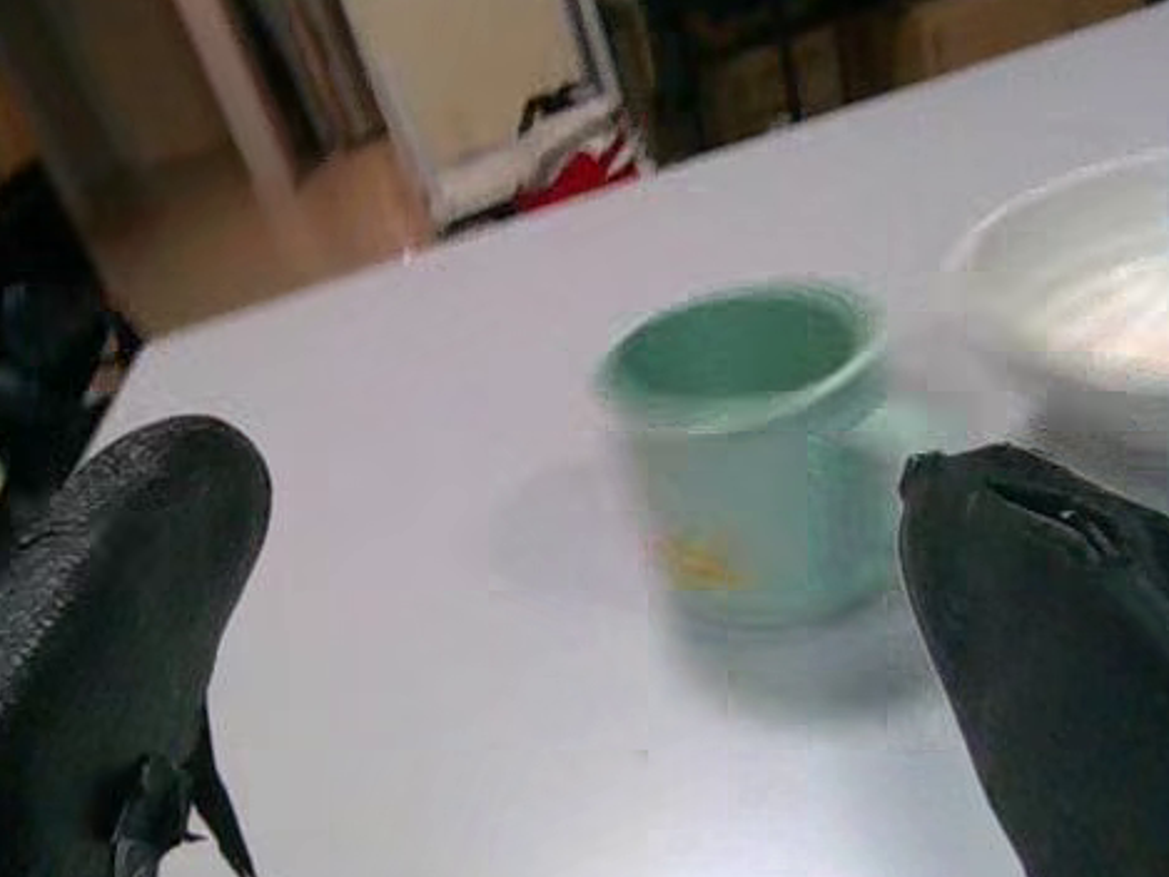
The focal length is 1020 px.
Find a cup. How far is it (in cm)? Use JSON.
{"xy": [751, 447], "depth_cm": 28.1}
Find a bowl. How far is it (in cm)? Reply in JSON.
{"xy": [1150, 305], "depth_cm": 36.2}
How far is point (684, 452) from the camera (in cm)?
28.5
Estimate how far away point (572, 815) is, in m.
0.29
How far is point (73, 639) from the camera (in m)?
0.06
